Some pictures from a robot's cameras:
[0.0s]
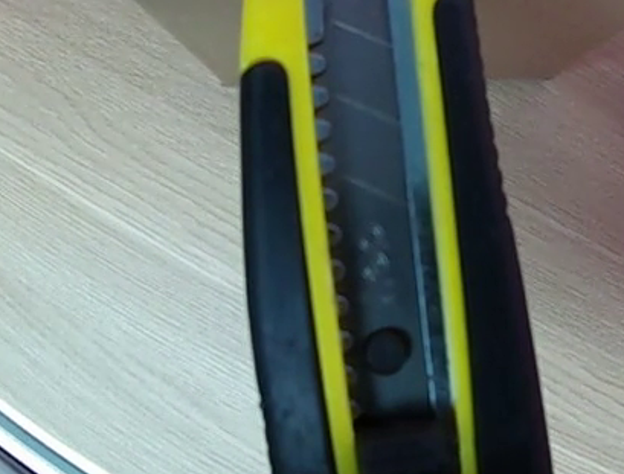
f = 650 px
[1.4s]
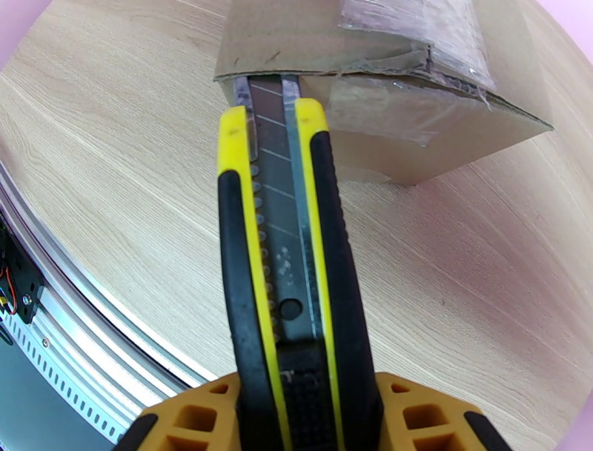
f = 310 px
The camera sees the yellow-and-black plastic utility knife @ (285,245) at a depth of 7.4 cm.
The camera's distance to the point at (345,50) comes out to 8.0 cm.
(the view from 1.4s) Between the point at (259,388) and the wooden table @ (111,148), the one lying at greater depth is the wooden table @ (111,148).
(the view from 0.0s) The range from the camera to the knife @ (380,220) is 7.3 cm.
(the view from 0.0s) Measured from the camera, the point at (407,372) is 7.1 cm away.
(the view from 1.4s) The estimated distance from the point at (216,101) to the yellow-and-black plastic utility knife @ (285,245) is 21.8 cm.
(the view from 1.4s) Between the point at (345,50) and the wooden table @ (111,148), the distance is 24.8 cm.
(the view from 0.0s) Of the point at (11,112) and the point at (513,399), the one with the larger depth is the point at (11,112).
